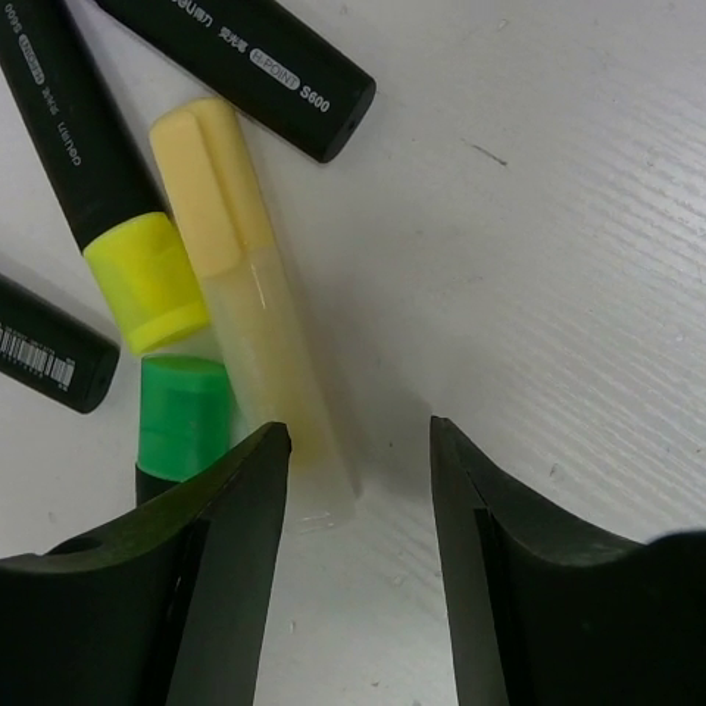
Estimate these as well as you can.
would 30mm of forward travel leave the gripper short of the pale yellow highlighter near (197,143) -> yes
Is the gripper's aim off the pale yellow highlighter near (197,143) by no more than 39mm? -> no
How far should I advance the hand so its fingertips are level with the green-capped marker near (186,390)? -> about 12mm
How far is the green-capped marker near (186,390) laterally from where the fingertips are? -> 46mm left
